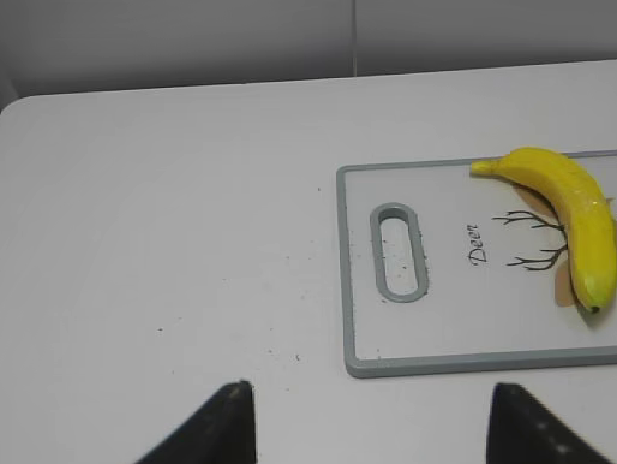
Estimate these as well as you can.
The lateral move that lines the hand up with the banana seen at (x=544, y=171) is 0.15 m to the right.
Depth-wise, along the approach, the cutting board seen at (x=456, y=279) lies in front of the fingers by 0.34 m.
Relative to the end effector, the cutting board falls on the right.
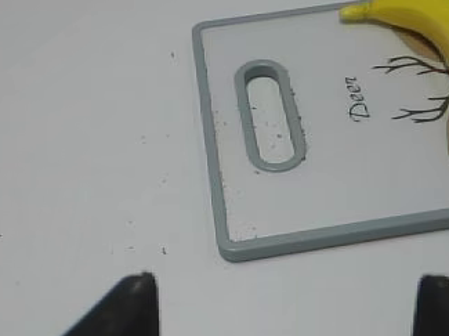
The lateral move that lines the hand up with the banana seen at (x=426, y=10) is 0.11 m to the right.
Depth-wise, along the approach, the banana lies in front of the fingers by 0.42 m.
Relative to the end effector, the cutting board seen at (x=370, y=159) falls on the right.
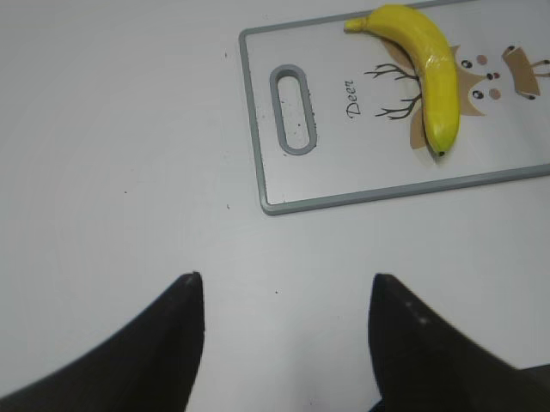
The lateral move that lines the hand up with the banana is 0.13 m to the right.
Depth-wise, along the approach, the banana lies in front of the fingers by 0.39 m.
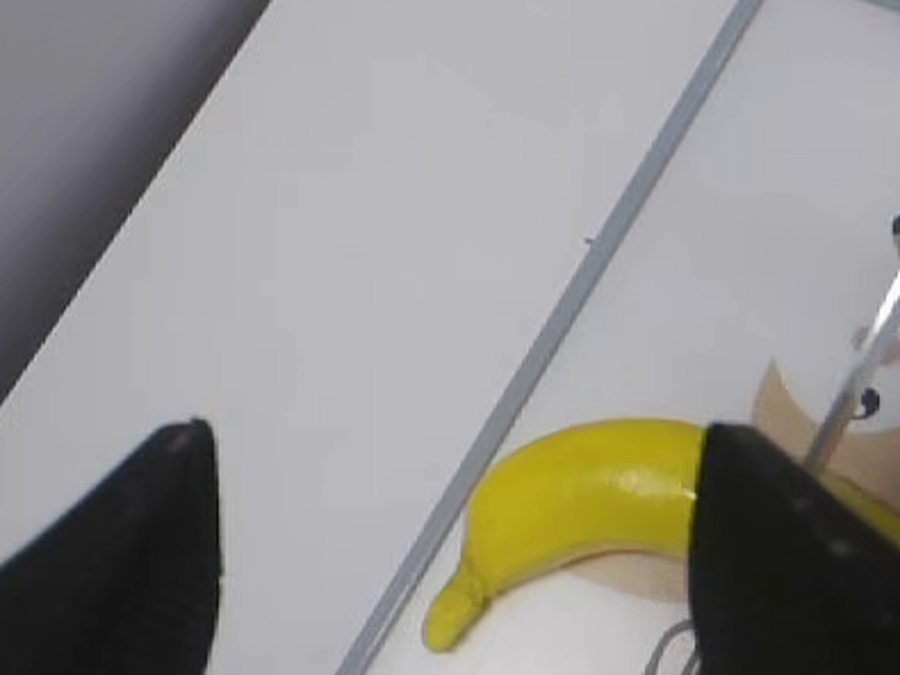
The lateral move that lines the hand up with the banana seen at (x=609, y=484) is 0.04 m to the right.
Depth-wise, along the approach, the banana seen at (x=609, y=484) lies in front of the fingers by 0.15 m.
